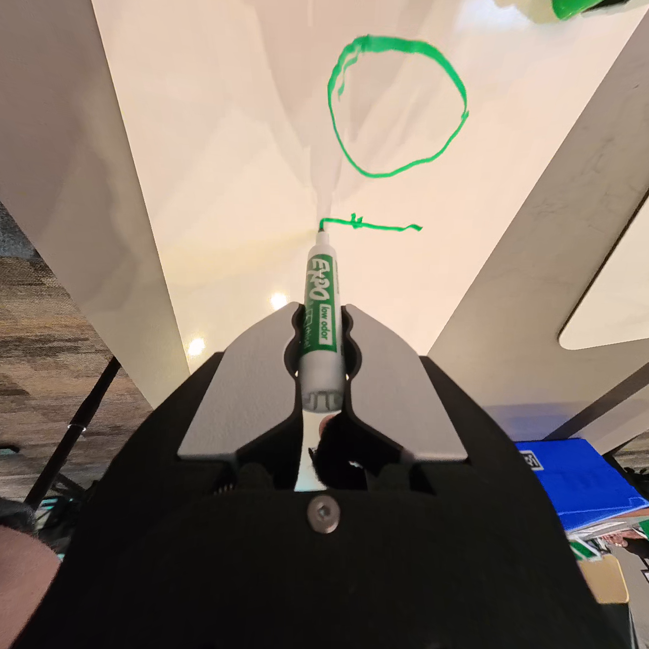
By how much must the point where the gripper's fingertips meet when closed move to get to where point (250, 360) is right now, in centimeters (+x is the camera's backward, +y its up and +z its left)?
(5.3, -2.0, 2.4)

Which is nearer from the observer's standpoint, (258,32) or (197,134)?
(258,32)

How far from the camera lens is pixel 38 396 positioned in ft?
4.806

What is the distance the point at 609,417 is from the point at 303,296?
1.731ft

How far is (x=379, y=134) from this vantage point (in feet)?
0.471

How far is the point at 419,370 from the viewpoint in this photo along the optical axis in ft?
0.289

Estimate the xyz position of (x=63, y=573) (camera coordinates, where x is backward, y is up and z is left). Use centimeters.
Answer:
(-4.5, -4.1, 4.3)

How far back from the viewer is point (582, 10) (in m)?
0.109

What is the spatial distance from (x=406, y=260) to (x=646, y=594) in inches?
212.50

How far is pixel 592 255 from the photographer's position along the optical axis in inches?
8.25

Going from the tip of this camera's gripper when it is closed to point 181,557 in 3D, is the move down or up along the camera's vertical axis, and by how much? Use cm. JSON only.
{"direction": "down", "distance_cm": 4.6}

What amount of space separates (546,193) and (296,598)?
0.763 feet

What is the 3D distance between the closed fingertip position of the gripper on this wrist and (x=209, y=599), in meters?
0.116

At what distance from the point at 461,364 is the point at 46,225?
0.352m

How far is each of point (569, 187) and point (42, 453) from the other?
2.890 m

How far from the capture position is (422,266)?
203mm

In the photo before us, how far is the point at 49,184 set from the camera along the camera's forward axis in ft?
0.480

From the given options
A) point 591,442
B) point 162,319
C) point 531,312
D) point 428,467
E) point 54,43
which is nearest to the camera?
point 428,467

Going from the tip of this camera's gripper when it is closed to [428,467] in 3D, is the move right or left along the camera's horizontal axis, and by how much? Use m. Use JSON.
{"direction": "right", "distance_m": 0.024}

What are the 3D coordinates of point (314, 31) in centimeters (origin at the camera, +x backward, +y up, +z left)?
(-11.6, 12.5, 0.4)

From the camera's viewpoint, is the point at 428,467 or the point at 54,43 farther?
the point at 54,43

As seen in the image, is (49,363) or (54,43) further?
(49,363)

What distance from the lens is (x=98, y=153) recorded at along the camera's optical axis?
139 mm

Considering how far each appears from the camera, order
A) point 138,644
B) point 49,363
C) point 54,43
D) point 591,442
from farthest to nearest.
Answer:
point 49,363
point 591,442
point 54,43
point 138,644

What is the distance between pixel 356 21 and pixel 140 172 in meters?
0.125

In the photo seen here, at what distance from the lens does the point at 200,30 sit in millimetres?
113

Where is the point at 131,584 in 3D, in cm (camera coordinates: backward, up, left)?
(-4.1, -3.9, 2.9)
